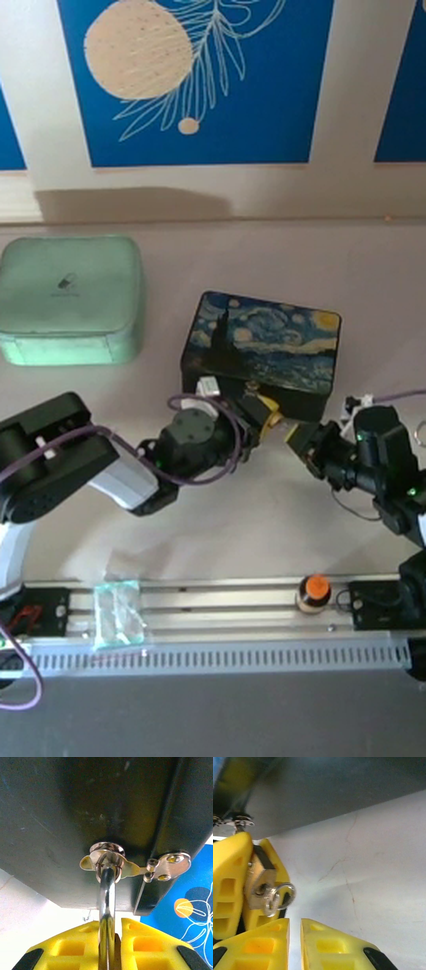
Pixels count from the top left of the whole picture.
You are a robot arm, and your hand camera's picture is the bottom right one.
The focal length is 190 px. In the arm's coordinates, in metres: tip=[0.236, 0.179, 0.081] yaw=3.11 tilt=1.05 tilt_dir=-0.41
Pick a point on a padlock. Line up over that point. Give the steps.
Padlock: at (257, 884)
Spot straight below the gripper: (381, 900)
Offset right in the image: about -0.019 m
Offset up in the image: about 0.020 m
Image right, in the arm's axes = (cos(yaw), sin(yaw)) = (cos(3.11), sin(3.11)) = (-1.000, 0.032)
Image up, in the arm's axes = (-sin(yaw), cos(yaw)) = (-0.032, -1.000)
Move = offset right * image right + offset up * image up = -0.019 * (-1.000, 0.032) + 0.020 * (-0.032, -1.000) = (0.018, -0.021) m
Target = tip + move = (0.236, 0.179) + (0.018, -0.021) = (0.254, 0.158) m
Length of the move = sqrt(0.018^2 + (-0.021)^2) = 0.028 m
Lined up before moving (within 0.02 m)? 0.028 >= 0.02, so no
